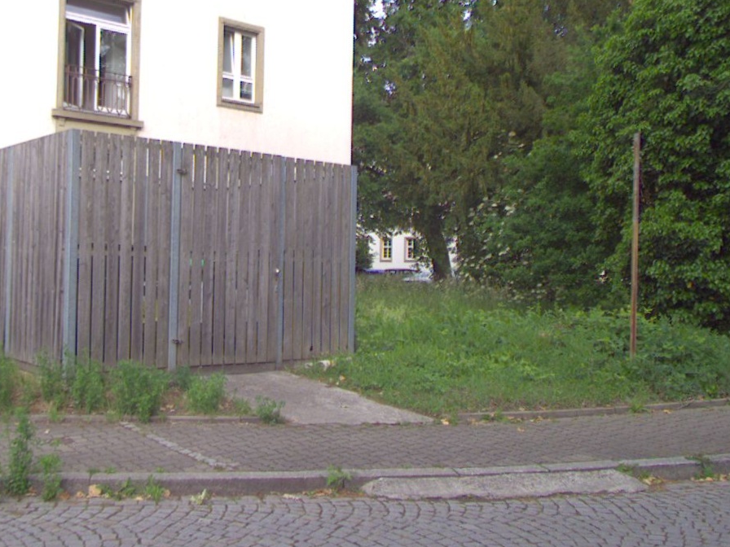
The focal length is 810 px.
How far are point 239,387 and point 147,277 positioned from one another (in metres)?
1.49

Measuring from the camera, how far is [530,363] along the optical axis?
31.8 ft

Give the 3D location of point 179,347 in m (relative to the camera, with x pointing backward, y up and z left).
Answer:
(-8.71, -0.79, 2.04)

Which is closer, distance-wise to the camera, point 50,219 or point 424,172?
point 50,219

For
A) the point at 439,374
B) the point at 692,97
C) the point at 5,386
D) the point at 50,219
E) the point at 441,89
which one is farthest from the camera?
the point at 441,89

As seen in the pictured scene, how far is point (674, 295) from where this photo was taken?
14.2m

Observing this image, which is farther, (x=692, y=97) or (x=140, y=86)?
(x=140, y=86)

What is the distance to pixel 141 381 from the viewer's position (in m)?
7.18

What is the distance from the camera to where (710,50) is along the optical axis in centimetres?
1355

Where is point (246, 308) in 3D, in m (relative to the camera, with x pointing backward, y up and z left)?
(-9.39, -0.39, 1.40)

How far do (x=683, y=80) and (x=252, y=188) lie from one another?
7795 mm

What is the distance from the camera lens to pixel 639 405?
29.9 ft

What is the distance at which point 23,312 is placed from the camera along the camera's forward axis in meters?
8.57

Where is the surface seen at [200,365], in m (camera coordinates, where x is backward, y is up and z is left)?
(-8.96, -1.01, 1.85)

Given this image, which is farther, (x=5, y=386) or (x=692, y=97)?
(x=692, y=97)

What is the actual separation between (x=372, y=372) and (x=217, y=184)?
268 centimetres

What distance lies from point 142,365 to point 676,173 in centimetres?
924

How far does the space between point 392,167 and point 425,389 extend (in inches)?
752

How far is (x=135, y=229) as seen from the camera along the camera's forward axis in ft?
26.9

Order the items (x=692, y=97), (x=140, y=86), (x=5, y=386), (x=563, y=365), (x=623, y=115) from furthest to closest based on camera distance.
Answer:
(x=140, y=86) → (x=623, y=115) → (x=692, y=97) → (x=563, y=365) → (x=5, y=386)

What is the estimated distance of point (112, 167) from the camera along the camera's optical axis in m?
8.07

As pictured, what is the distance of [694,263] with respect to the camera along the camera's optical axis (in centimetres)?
1354

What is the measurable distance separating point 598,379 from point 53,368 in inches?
228
